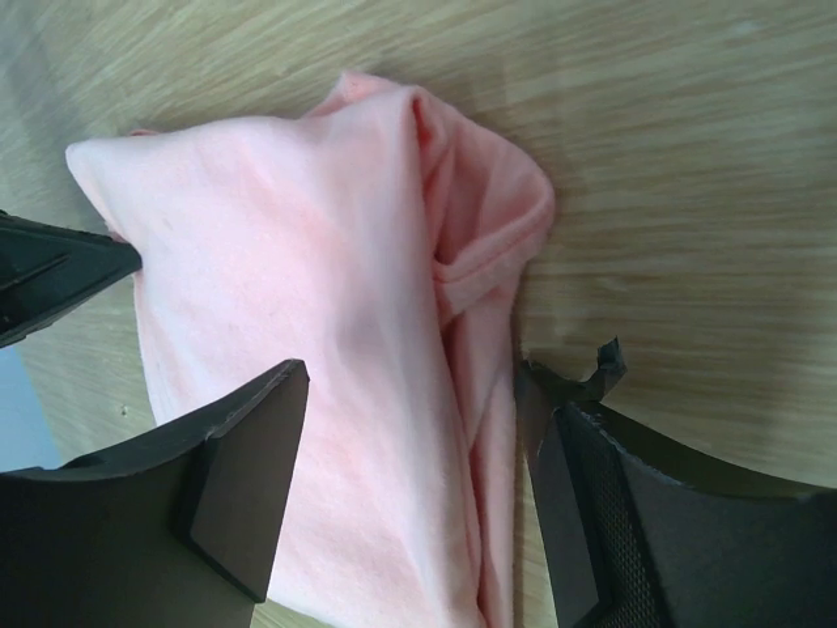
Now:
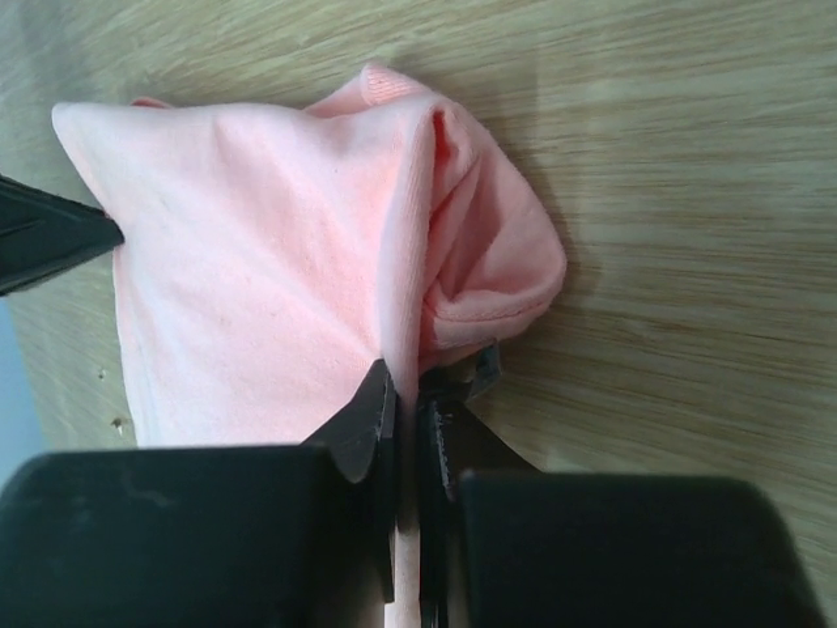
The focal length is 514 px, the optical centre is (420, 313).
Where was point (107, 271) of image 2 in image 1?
[119, 310]
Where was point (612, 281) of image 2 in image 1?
[582, 246]
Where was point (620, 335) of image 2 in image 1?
[595, 292]
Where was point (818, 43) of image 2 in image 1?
[715, 23]
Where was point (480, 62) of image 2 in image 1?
[441, 71]
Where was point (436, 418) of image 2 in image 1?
on the gripper
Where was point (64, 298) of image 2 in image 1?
[79, 343]
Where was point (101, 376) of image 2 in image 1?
[124, 412]
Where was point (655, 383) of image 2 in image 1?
[632, 330]
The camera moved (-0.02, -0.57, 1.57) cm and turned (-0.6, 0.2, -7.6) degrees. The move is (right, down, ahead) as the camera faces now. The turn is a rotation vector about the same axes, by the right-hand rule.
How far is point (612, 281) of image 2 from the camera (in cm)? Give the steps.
Same point in image 1: (582, 246)
Lens distortion: small
Without the rotation = (582, 246) rotated by (0.6, -0.2, 7.6) degrees = (588, 263)
Shift in x = 588 - 612 = -24 px
Pixels from centre = 588 - 420 = 168 px
Depth = (focal length * move right - pixels from centre * move ahead) / shift = (514 * (-0.02) - 168 * 1.57) / (-24) = (-10.28 - 263.76) / (-24) = -274.04 / (-24) = 11.4 cm
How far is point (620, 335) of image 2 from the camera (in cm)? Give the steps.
Same point in image 1: (595, 292)
Lens distortion: small
Without the rotation = (595, 292) rotated by (0.6, -0.2, 7.6) degrees = (595, 310)
Shift in x = 595 - 620 = -25 px
Pixels from centre = 595 - 420 = 175 px
Depth = (focal length * move right - pixels from centre * move ahead) / shift = (514 * (-0.02) - 175 * 1.57) / (-25) = (-10.28 - 274.75) / (-25) = -285.03 / (-25) = 11.4 cm
